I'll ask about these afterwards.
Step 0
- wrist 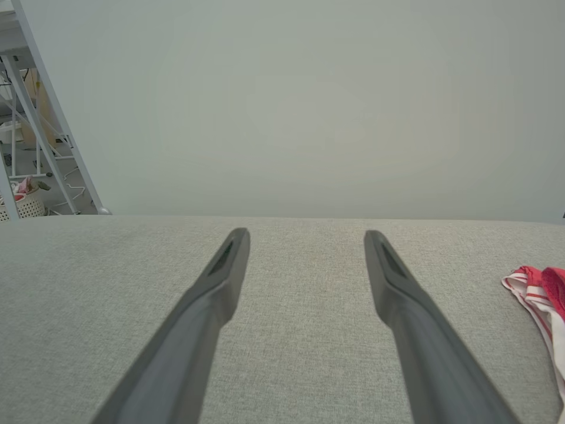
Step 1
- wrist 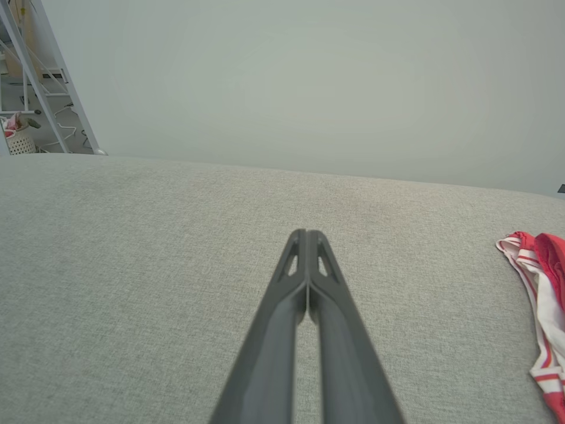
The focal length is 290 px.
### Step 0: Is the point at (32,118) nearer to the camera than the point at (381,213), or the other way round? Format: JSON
{"value": "point at (381,213)"}

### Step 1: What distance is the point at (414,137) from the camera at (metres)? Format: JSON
{"value_m": 0.577}

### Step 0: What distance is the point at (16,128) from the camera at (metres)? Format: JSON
{"value_m": 2.171}

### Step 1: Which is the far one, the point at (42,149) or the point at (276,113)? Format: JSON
{"value": "point at (42,149)"}

